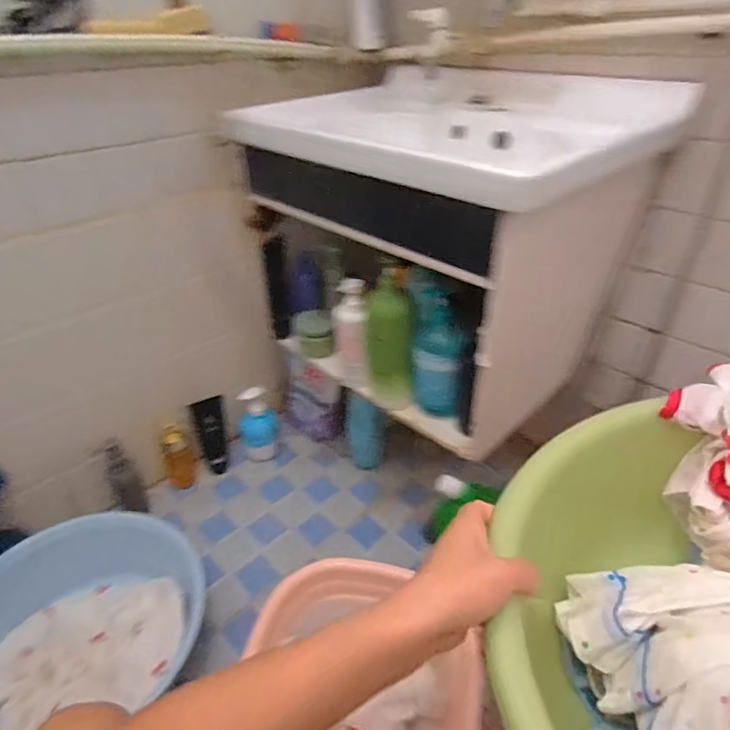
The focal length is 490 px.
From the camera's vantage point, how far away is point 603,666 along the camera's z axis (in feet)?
1.142

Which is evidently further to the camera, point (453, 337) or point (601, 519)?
point (453, 337)

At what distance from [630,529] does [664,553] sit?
0.039 m

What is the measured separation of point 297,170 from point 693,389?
680 mm

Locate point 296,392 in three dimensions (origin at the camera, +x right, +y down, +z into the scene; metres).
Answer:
(-0.176, 0.071, 1.257)

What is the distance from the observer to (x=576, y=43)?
0.813m

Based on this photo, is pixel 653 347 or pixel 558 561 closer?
pixel 558 561

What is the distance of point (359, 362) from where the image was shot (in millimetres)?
893

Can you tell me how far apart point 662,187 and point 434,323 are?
43.5 centimetres

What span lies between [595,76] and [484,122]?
189mm

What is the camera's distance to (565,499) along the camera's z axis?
0.461m

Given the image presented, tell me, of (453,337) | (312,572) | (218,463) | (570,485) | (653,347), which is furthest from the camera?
(218,463)

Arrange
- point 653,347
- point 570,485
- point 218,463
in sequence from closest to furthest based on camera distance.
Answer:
point 570,485 < point 653,347 < point 218,463

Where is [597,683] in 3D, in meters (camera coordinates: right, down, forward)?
(0.167, 0.229, 0.354)

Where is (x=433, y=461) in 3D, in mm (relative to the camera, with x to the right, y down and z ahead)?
(160, 227, 1159)

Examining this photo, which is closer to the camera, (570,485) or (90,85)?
(570,485)

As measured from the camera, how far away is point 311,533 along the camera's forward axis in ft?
3.395

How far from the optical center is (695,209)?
735mm

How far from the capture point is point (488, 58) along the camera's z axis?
87.6 centimetres

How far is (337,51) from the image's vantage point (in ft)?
3.316

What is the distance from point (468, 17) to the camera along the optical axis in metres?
0.832

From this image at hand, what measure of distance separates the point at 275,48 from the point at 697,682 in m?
1.096

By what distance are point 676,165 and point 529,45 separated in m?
0.320
